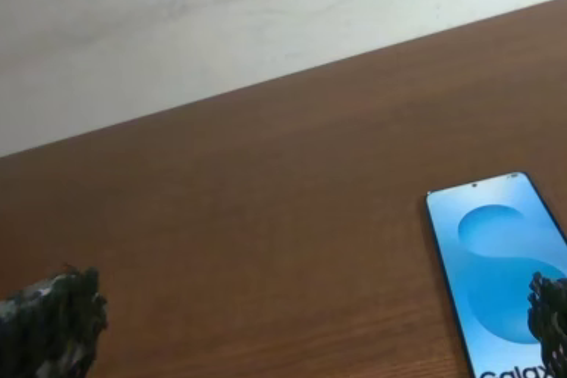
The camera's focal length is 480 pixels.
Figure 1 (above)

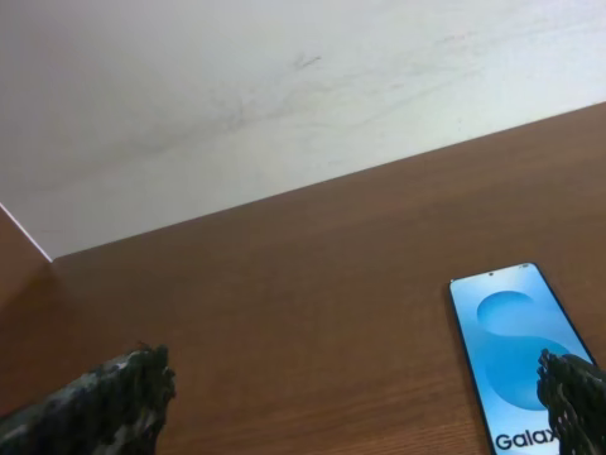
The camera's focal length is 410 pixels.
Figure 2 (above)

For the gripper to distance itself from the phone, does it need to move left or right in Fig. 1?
left
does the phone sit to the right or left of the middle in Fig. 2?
right
